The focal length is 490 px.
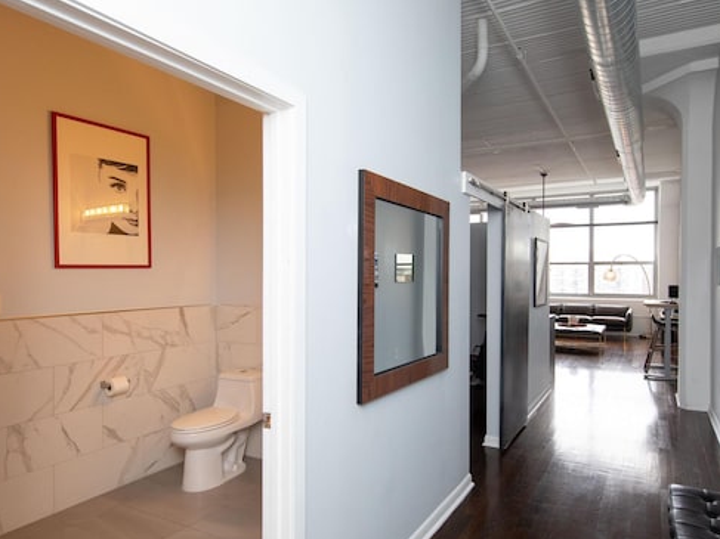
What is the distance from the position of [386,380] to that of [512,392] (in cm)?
224

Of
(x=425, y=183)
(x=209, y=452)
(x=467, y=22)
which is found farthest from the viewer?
(x=467, y=22)

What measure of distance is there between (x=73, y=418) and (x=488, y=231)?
314 cm

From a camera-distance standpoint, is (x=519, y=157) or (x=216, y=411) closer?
(x=216, y=411)

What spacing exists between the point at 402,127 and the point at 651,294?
1029 cm

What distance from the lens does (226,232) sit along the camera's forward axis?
3.96 m

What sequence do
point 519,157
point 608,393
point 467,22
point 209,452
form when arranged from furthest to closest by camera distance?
point 519,157
point 608,393
point 467,22
point 209,452

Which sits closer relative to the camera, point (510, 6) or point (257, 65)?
point (257, 65)

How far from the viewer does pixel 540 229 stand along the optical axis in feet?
16.7

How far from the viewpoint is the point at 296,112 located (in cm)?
174

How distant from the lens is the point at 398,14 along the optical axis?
7.83 feet

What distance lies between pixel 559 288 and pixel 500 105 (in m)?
7.07

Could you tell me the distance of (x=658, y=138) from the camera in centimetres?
703

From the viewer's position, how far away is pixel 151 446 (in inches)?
138

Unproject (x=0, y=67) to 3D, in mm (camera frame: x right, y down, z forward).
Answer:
(-1925, -1087, 2791)

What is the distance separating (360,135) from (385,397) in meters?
1.18

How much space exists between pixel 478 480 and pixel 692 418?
2.80 m

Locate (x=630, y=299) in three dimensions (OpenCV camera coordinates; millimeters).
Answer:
(6056, 661, 10733)

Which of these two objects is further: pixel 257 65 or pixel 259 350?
pixel 259 350

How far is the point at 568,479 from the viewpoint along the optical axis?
133 inches

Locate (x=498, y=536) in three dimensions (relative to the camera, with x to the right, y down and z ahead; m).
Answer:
(0.76, 1.46, 2.64)

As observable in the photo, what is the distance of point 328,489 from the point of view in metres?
1.90

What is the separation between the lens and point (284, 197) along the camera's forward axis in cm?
172
